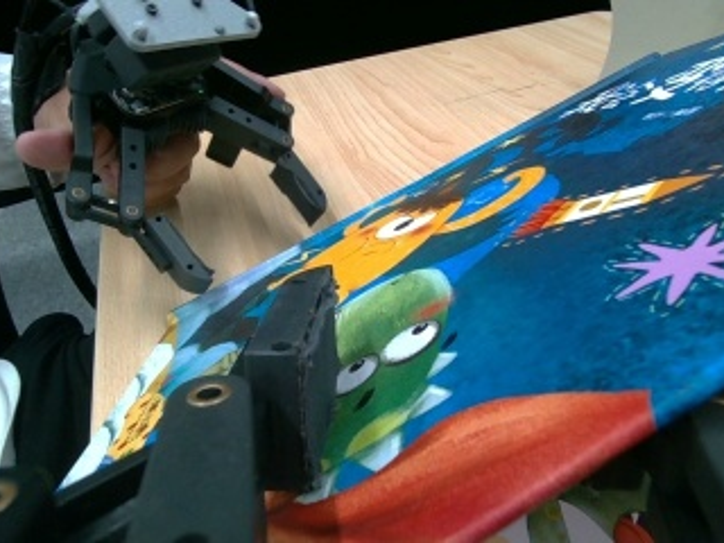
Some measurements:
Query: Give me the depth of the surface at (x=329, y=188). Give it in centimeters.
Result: 34.7 centimeters
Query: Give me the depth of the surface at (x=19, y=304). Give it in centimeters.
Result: 127.1 centimeters
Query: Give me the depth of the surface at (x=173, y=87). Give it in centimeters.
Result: 25.4 centimeters
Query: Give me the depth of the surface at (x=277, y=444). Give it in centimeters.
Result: 7.7 centimeters
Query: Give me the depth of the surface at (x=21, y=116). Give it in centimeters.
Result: 28.5 centimeters
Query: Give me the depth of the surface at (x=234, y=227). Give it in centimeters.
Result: 32.4 centimeters
